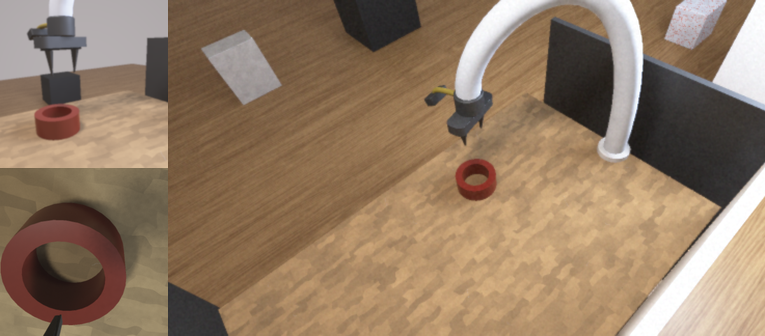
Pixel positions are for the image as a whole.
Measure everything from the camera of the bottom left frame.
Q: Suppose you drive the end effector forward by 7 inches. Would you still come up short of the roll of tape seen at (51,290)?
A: nope
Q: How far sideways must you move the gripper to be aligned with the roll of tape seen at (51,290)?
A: 2.8 inches left
